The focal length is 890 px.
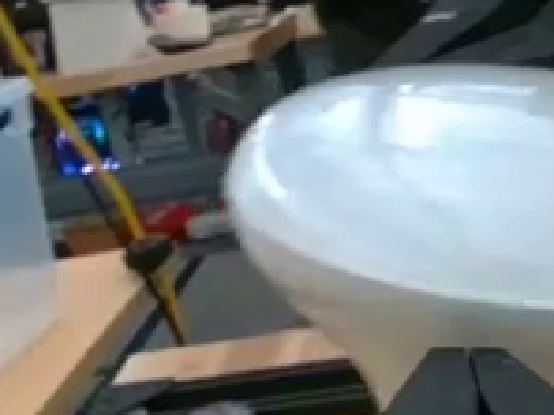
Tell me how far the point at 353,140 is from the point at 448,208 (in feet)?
0.081

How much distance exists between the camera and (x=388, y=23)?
0.961 feet

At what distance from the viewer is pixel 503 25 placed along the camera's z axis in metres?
0.226

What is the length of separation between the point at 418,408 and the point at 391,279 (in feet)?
0.147

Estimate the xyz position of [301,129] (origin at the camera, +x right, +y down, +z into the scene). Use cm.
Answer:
(0.5, -1.4, 15.7)

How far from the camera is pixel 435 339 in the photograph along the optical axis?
0.128 metres

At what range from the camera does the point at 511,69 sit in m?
0.177

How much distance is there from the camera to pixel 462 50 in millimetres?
212

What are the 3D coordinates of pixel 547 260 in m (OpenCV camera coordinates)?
(0.040, 0.008, 0.126)

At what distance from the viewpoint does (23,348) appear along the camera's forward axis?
956mm

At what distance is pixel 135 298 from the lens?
1.054m

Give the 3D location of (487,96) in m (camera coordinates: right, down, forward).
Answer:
(0.040, -0.021, 0.164)

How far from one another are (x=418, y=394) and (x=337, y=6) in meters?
0.230

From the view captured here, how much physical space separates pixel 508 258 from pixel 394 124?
40 millimetres

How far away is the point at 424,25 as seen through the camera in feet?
0.746

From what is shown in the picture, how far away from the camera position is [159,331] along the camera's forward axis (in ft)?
3.504
